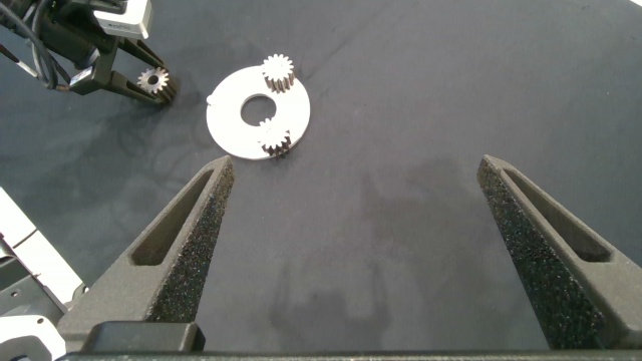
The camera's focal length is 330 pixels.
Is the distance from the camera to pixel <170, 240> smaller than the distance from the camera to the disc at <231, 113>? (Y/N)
Y

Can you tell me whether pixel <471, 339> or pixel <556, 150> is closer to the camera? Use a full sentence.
In the depth comparison of pixel <471, 339> and pixel <556, 150>, the closer one is pixel <471, 339>.

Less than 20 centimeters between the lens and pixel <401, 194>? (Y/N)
N

